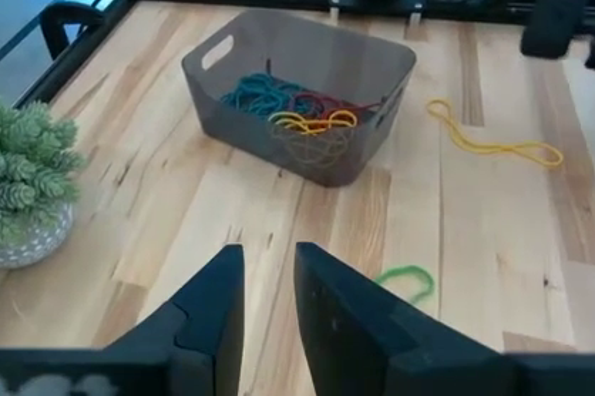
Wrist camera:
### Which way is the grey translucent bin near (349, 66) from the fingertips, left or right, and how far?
Just about 11.3 cm to the right.

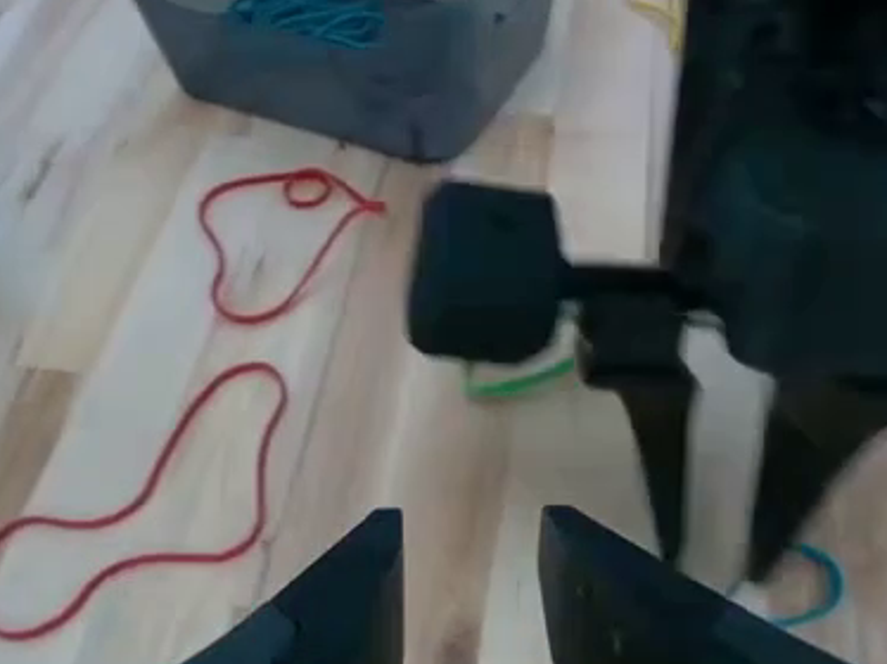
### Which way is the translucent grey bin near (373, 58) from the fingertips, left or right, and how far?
Just about 2.6 cm to the left.

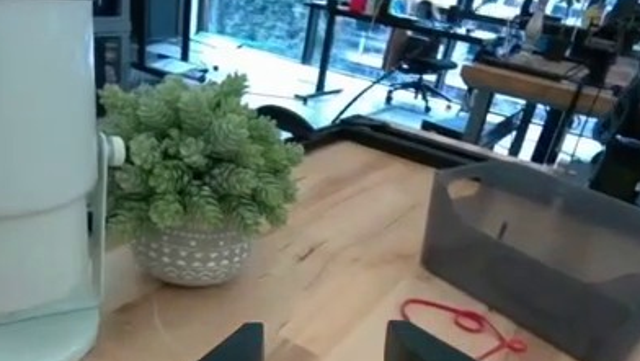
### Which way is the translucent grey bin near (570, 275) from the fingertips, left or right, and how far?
Just about 19.1 cm to the right.

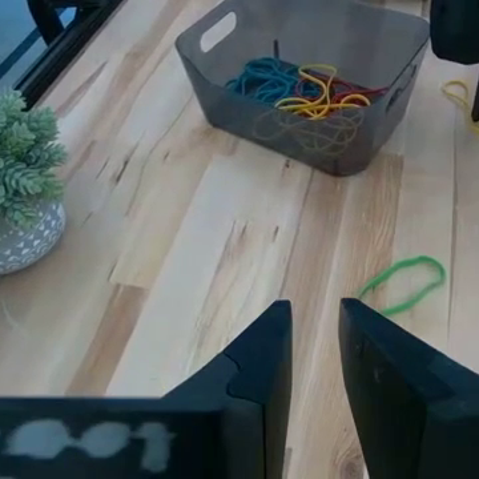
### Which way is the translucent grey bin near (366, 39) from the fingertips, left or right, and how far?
Just about 7.1 cm to the right.

